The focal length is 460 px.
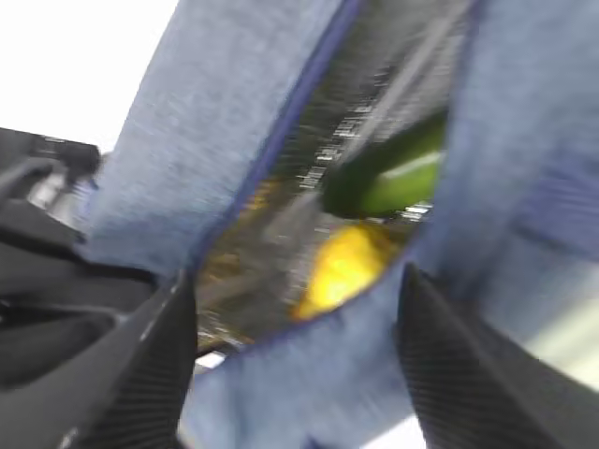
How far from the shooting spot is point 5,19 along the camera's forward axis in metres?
0.518

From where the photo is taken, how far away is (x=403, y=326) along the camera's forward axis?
11.5 cm

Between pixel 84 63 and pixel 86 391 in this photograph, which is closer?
pixel 86 391

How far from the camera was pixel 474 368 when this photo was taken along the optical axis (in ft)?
0.254

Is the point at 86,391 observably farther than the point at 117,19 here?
No

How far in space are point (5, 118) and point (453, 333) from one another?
2.110 feet

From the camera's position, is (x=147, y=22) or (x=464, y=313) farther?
(x=147, y=22)

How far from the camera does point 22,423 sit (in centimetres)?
6.1

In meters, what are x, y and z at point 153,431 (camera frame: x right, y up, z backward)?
(-0.028, -0.043, -0.088)

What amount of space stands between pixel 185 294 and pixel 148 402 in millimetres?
27

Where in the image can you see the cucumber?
(389, 179)

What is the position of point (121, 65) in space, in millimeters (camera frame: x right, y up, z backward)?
(-239, 188, -612)

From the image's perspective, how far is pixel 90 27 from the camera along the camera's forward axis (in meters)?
0.571

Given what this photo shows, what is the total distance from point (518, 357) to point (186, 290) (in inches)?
2.76

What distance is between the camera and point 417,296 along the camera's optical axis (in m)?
0.105

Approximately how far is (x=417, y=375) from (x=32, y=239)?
0.565 feet

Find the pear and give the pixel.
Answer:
(341, 266)

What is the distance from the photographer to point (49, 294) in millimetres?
188

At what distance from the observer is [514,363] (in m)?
0.078
